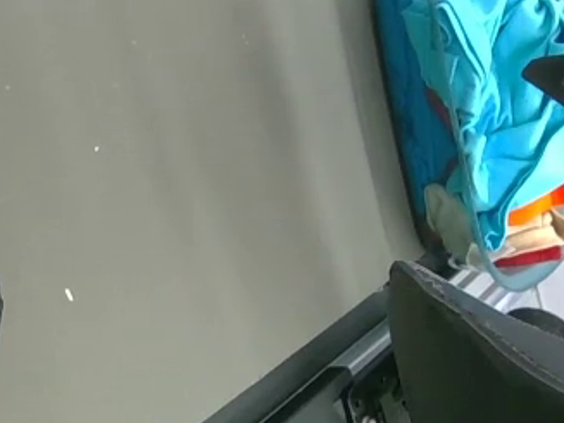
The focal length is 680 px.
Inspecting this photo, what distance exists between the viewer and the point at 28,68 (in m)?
0.369

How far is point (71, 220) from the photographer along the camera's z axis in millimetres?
384

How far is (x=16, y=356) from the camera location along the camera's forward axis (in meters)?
0.351

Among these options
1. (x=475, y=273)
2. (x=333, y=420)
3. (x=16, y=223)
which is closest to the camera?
(x=16, y=223)

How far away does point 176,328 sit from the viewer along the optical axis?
0.440 meters

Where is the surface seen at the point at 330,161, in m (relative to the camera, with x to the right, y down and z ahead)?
(0.039, -0.043, 0.585)

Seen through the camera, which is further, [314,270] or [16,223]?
[314,270]

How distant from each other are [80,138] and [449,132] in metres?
0.360

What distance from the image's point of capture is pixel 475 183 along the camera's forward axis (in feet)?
2.004

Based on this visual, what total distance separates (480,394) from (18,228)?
0.306m

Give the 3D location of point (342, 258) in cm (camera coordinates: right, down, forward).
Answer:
(4.9, 3.9, 58.7)

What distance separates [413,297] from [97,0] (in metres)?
0.340

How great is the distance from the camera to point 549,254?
2.369 ft

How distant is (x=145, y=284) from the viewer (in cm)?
42.3

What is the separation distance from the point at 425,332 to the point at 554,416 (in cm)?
4.6

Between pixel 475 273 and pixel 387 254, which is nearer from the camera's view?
pixel 387 254

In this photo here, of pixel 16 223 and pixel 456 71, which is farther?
pixel 456 71

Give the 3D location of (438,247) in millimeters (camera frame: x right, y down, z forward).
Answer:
(151, 35, 689)

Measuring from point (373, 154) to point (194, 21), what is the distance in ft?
0.771

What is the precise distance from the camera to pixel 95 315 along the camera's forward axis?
15.45 inches

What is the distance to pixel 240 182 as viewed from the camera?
49.8cm

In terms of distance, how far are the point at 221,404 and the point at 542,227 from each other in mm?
407

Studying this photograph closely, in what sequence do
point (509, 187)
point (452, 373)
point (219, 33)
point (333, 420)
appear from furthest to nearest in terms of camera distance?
point (509, 187) → point (333, 420) → point (219, 33) → point (452, 373)
